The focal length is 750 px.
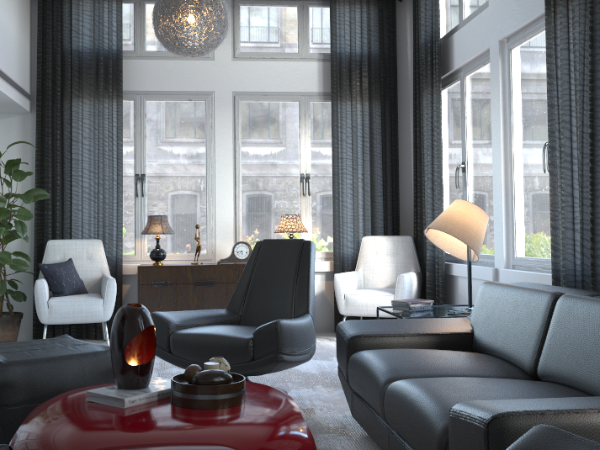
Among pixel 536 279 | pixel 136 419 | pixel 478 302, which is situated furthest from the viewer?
pixel 536 279

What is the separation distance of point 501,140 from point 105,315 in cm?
307

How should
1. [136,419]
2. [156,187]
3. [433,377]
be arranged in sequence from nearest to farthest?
1. [136,419]
2. [433,377]
3. [156,187]

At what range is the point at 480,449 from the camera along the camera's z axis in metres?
1.76

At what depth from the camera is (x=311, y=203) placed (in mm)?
6516

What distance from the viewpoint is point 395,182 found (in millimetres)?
6493

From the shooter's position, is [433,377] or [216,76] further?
[216,76]

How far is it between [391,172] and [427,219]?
2.51 ft

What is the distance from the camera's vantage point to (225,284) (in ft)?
19.3

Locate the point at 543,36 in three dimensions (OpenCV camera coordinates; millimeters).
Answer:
(1416, -1100, 4377)

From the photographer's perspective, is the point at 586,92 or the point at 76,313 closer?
the point at 586,92

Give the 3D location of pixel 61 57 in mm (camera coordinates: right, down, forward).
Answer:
(-1994, -1397, 6115)

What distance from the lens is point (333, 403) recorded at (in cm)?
373

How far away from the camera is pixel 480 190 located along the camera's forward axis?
537cm

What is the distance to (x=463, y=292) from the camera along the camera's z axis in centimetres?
558

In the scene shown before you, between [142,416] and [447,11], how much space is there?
471 centimetres

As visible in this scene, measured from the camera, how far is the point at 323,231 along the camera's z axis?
6528 millimetres

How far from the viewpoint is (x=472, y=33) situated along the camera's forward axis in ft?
17.4

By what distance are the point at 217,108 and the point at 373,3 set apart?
5.36 feet

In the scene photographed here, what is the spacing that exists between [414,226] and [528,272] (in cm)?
194

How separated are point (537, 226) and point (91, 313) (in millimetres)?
3166

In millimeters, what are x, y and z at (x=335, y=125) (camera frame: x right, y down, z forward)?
(302, -852, 6385)

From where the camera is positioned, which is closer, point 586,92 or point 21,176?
point 586,92
